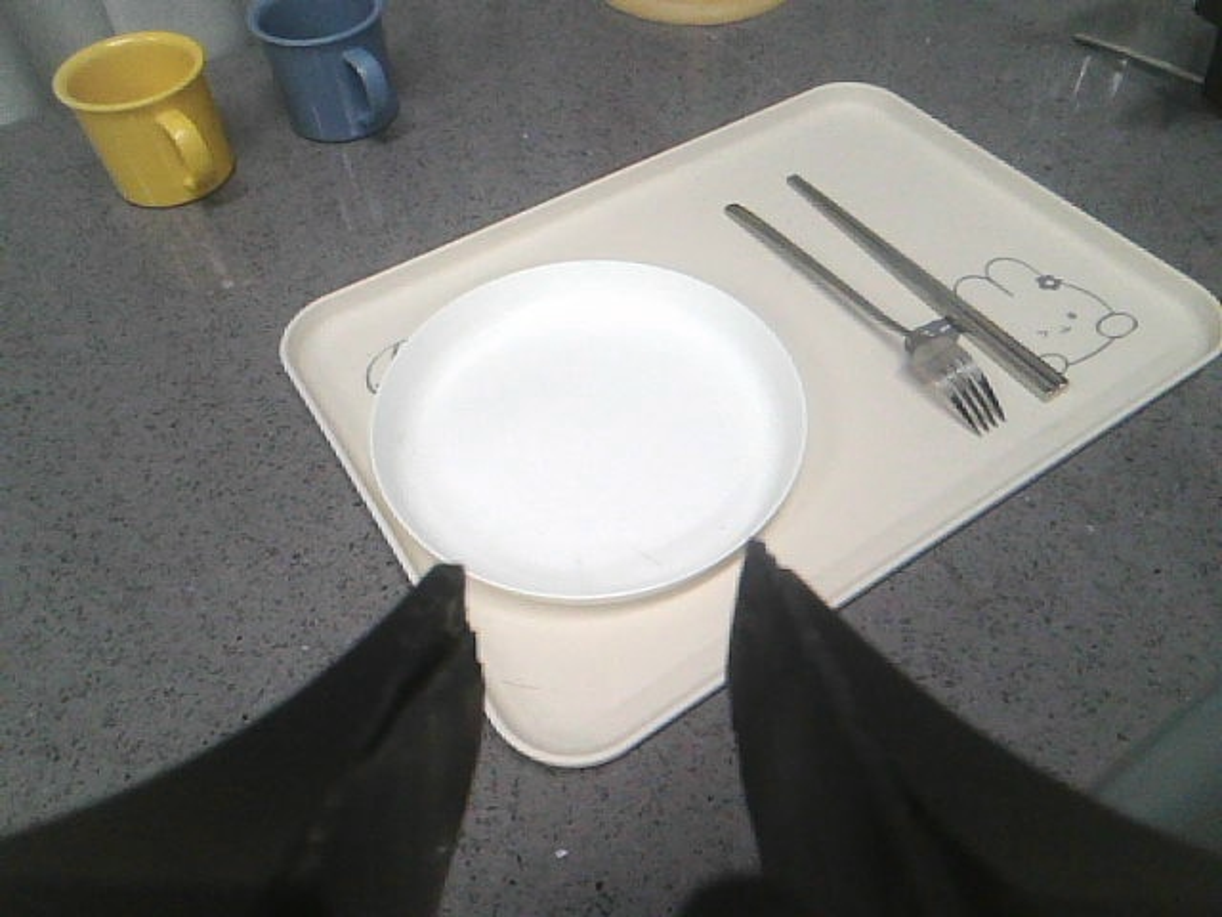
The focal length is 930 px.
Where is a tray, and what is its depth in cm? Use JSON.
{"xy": [583, 679], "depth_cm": 33.9}
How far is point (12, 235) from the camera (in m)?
0.522
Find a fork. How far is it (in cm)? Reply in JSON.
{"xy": [944, 367], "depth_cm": 40.9}
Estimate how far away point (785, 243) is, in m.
0.483
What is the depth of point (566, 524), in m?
0.378
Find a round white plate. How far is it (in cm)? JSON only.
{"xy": [592, 421], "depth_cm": 41.2}
